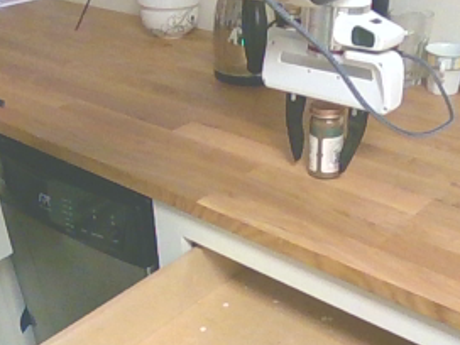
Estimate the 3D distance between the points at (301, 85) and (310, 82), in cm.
1.5
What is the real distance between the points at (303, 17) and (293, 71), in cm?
8.1
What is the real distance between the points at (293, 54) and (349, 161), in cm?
16.1
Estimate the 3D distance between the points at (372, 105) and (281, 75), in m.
0.142
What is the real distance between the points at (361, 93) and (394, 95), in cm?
4.3
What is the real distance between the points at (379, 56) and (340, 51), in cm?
5.7
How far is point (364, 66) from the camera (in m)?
0.824
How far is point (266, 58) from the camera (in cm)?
90.8
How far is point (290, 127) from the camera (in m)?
0.933
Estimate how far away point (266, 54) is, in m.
0.906
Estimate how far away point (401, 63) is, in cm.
81.9
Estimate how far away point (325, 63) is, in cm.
85.6
